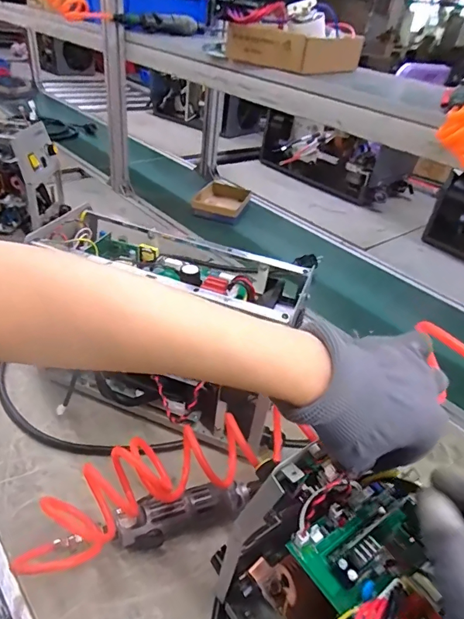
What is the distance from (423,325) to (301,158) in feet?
3.977

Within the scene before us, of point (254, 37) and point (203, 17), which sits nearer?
point (254, 37)

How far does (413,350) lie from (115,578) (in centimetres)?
37.6

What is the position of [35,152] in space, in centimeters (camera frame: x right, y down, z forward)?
(-41.1, -32.7, 86.7)

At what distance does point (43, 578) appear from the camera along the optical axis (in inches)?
15.77

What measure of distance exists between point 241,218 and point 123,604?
958mm

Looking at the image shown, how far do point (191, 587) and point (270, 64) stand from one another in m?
0.798

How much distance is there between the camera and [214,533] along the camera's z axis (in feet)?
1.523

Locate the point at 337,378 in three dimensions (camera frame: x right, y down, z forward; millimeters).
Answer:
(60, 40, 235)

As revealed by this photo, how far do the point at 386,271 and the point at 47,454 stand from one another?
83.9cm

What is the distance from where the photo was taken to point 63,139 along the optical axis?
66.03 inches

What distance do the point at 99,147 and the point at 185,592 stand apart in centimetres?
175.1

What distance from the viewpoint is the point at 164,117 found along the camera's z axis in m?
2.133

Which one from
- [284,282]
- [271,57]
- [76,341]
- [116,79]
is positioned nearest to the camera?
[76,341]

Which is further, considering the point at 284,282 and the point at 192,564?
the point at 284,282

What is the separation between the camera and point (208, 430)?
0.562 metres

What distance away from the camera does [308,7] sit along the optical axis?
2.405ft

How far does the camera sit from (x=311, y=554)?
286 mm

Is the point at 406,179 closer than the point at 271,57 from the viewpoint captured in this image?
No

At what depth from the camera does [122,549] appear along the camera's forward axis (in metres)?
0.438

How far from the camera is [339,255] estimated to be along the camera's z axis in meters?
1.071

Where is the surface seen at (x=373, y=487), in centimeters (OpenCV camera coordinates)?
(11.3, 14.3, 32.6)

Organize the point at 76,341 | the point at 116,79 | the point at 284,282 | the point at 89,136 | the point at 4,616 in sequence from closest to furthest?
the point at 76,341
the point at 4,616
the point at 284,282
the point at 116,79
the point at 89,136
